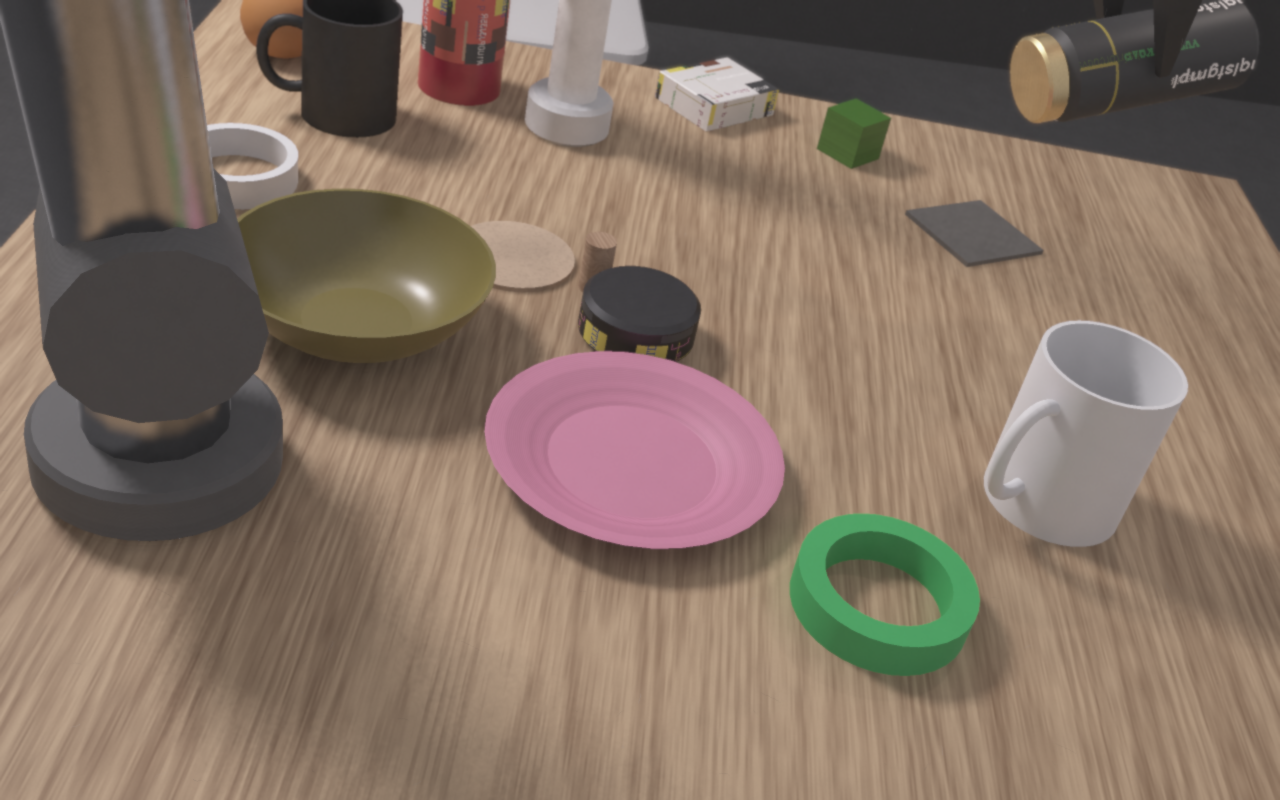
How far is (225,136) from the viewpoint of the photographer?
107.0 cm

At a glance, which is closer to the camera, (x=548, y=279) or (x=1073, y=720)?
(x=1073, y=720)

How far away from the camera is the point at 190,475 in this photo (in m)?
0.74

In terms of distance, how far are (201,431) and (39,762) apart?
0.20 meters

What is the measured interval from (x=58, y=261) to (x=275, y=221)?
288 millimetres

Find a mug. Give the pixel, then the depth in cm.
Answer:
(343,64), 109.6 cm

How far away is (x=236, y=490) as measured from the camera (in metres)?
0.75

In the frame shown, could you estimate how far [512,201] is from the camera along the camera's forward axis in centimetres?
109.8

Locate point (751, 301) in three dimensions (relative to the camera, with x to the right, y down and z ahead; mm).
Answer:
(86, -76, 1039)

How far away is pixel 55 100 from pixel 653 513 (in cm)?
40.2

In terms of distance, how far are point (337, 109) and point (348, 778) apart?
64.6 centimetres

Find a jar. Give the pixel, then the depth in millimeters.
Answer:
(1126,63), 860 millimeters

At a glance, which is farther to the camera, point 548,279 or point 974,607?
point 548,279

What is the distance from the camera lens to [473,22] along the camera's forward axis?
1.17 meters

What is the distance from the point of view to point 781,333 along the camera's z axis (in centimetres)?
101.0

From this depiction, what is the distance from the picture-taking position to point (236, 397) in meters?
0.80

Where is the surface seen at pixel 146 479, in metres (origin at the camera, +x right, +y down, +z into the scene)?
(-0.266, 0.043, 0.729)

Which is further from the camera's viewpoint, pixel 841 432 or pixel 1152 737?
pixel 841 432

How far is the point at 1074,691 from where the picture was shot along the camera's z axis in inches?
30.26
